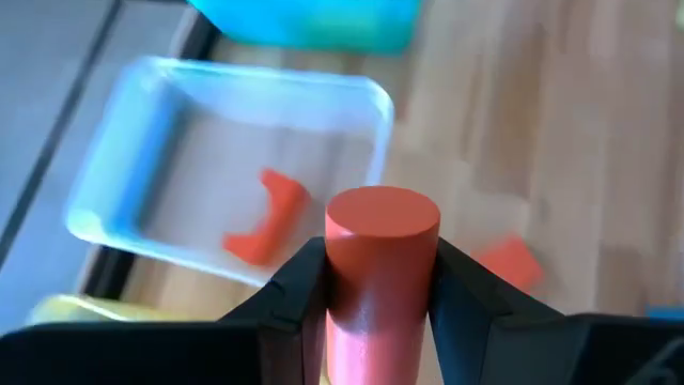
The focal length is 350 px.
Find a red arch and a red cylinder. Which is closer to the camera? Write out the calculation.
Red arch: at (270, 219), depth ~ 22.5 cm
Red cylinder: at (379, 243), depth ~ 8.0 cm
Compare the depths: 8.0 < 22.5
Closer to the camera: red cylinder
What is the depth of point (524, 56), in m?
0.257
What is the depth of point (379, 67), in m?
0.277
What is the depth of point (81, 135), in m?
1.437
